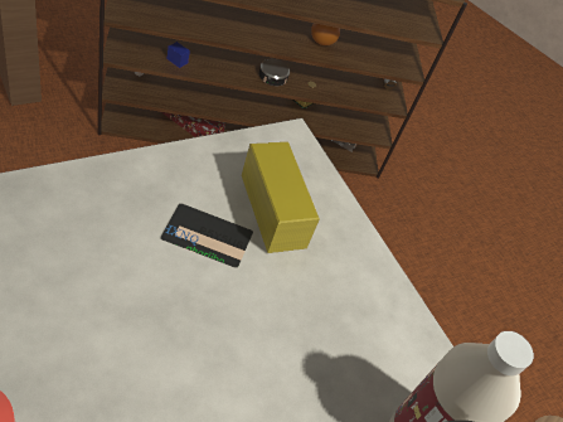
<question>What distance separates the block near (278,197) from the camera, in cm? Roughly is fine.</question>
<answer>69</answer>
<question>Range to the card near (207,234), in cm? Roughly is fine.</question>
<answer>70</answer>
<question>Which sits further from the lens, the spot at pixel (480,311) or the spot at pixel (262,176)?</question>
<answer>spot at pixel (480,311)</answer>
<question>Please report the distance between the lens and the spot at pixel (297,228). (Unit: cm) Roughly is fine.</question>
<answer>68</answer>
